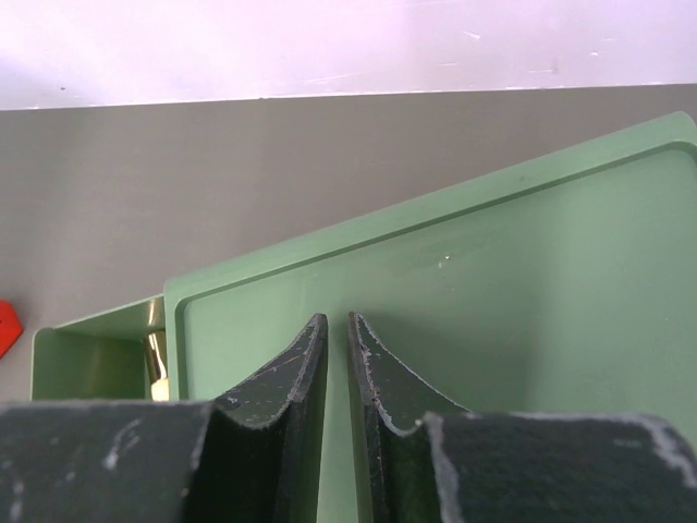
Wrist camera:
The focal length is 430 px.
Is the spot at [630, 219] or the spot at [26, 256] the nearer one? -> The spot at [630, 219]
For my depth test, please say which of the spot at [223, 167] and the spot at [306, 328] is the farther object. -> The spot at [223, 167]
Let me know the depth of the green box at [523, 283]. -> Roughly 5.1 inches
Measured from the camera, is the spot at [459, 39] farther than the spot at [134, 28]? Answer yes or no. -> No
